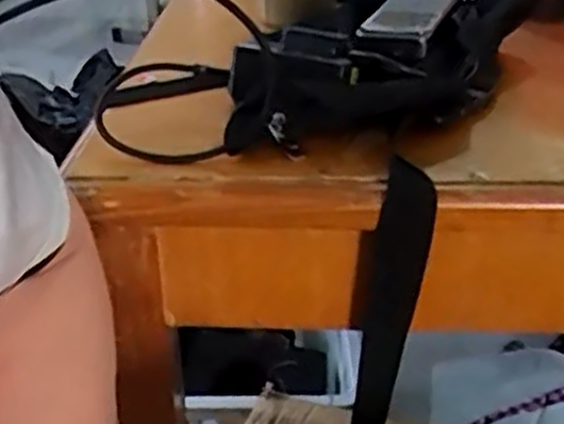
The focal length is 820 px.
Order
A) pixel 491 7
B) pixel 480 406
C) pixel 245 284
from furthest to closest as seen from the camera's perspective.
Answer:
pixel 480 406 > pixel 491 7 > pixel 245 284

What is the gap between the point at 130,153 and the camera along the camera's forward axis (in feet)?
1.678

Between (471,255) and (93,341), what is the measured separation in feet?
0.786

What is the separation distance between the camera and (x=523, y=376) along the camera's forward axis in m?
1.064

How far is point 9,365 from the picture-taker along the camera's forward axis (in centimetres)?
33.5

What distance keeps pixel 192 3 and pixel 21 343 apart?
2.886 feet

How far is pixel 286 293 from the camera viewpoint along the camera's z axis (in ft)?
1.749

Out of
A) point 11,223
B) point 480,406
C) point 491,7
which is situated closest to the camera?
point 11,223

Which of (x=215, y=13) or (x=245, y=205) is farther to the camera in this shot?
(x=215, y=13)

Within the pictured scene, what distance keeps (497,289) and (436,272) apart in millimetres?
40

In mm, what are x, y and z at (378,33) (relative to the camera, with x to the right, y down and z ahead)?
(68, -126, 584)

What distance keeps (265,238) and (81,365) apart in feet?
0.629

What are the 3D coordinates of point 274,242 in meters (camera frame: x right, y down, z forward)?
(-0.005, 0.019, 0.519)

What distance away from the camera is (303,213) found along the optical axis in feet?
1.570

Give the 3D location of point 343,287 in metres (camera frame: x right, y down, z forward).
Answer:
(0.039, 0.048, 0.525)

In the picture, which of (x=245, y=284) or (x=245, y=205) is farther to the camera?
(x=245, y=284)

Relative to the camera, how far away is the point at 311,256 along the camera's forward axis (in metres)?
0.519

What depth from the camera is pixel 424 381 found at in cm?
114.8

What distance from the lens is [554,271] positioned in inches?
19.49

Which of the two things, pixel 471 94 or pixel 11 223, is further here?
pixel 471 94

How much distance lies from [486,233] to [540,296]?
0.215 ft

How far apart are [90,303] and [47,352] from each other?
0.111 ft

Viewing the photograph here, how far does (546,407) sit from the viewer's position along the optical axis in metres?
0.956
